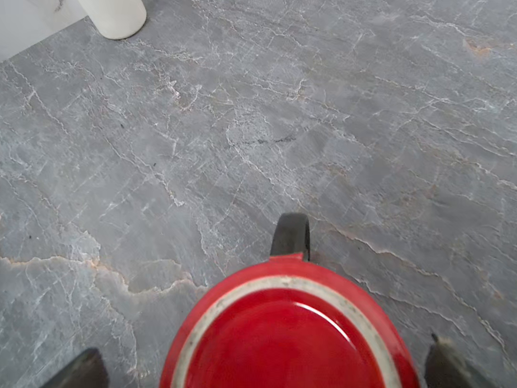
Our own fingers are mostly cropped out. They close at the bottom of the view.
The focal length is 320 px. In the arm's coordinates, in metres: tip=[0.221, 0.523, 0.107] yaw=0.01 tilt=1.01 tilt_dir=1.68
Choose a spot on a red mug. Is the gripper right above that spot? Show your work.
Red mug: at (290, 378)
Going straight down, the gripper lands at: (264, 368)
Gap right in the picture ≈ 0.008 m
Gap up in the picture ≈ -0.003 m
Picture right, in the arm's axes = (cos(yaw), sin(yaw)) = (cos(0.01), sin(0.01)) = (1.000, 0.010)
Picture up, in the arm's axes = (-sin(yaw), cos(yaw)) = (-0.010, 1.000)
Move = gap right × picture right + gap up × picture up = 0.008 × (1.000, 0.010) + (-0.003) × (-0.010, 1.000) = (0.008, -0.003) m
Goal = tip + move = (0.221, 0.523) + (0.008, -0.003) = (0.229, 0.520) m
Distance to move = √(0.008² + (-0.003)²) = 0.009 m
Lined up (within 0.02 m)? 0.009 < 0.02, so yes
